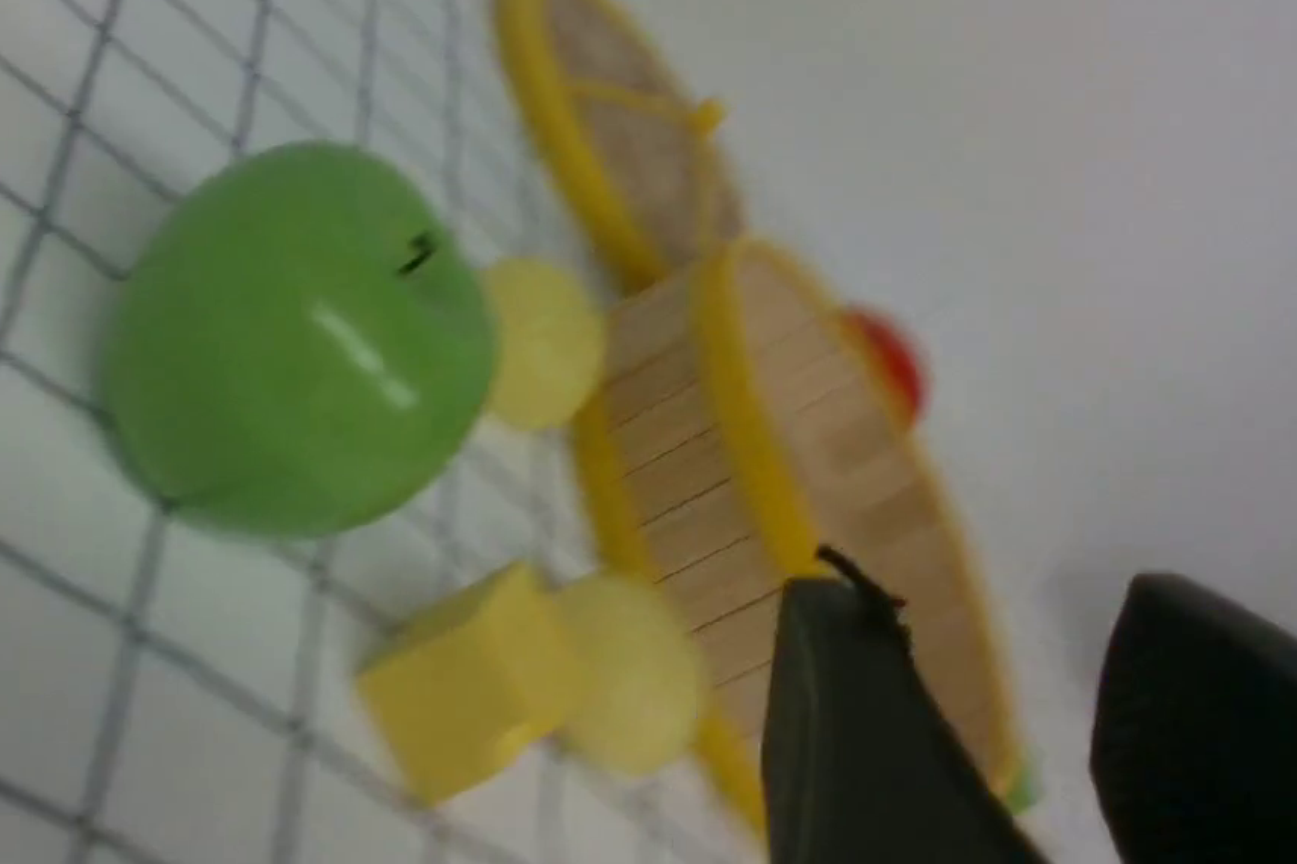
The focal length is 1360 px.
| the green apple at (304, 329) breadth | 8 cm. |
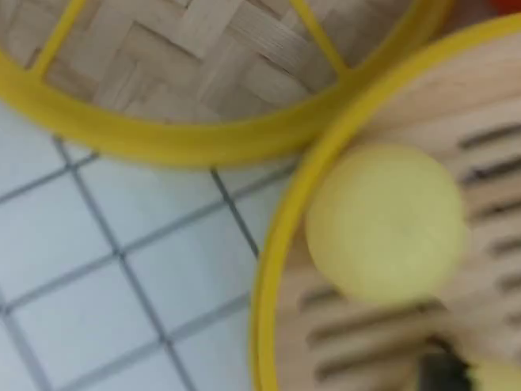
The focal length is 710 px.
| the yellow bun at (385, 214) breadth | 6 cm. |
